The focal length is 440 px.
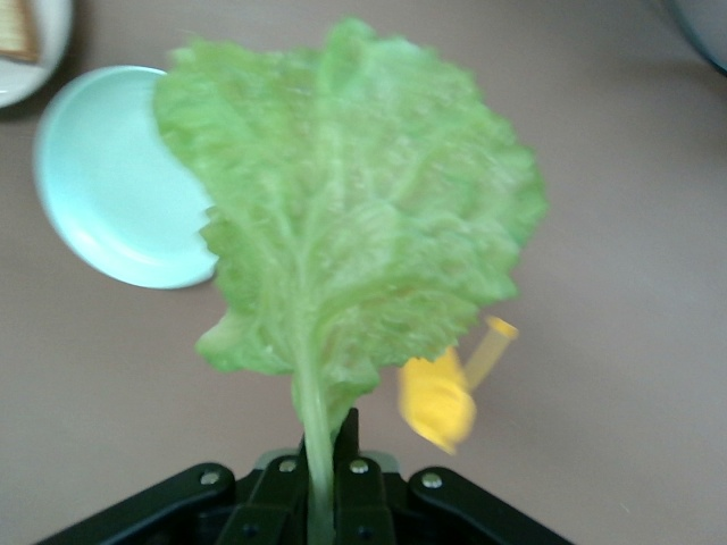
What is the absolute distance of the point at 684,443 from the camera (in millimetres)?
473

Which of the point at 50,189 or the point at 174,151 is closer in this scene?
the point at 174,151

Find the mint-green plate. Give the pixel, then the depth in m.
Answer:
(103,193), 0.424 m

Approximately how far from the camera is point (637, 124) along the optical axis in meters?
0.396

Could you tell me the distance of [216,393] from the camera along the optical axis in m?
0.481

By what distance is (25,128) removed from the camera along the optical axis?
0.417 m

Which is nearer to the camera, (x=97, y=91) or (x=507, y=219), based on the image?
(x=507, y=219)

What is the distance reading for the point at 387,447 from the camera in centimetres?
48.7

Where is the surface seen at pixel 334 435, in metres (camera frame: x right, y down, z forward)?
(-0.010, 0.049, 0.133)

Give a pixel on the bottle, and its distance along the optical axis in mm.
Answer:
(437, 397), 310 mm

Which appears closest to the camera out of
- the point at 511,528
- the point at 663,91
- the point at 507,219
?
the point at 511,528

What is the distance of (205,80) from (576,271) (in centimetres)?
37.6

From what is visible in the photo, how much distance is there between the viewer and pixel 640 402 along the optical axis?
0.463 metres

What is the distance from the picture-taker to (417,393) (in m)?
0.317

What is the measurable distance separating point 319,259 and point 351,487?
101 millimetres

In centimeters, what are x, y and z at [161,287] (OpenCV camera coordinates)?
(-21.2, 1.4, 45.3)

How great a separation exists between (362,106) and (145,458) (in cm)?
49.4

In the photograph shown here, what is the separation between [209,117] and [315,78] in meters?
0.069

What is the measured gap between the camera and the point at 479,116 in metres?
0.209

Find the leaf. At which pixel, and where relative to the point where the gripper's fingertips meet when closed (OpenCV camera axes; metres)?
(353, 217), offset (0.005, -0.084, 0.027)
